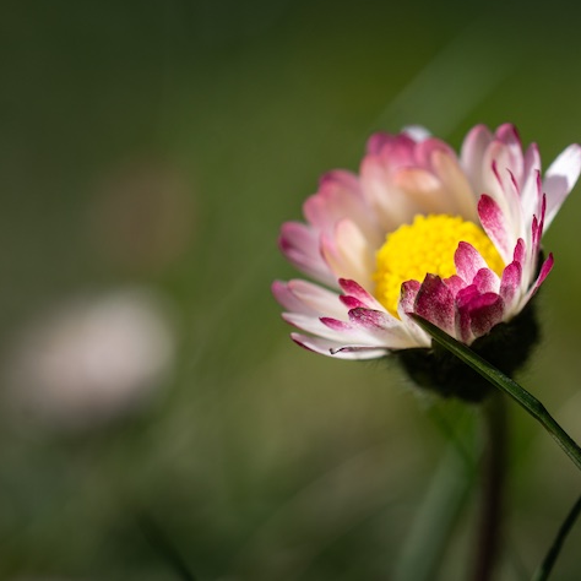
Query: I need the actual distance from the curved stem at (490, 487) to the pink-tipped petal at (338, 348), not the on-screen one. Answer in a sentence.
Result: The real-world distance between the curved stem at (490, 487) and the pink-tipped petal at (338, 348) is approximately 0.7in.
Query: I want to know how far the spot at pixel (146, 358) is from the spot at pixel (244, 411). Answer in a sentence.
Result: The straight-line distance between the spot at pixel (146, 358) and the spot at pixel (244, 411) is 0.4in.
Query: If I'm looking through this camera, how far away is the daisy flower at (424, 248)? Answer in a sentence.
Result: The image puts the daisy flower at (424, 248) at a depth of 3.6in.
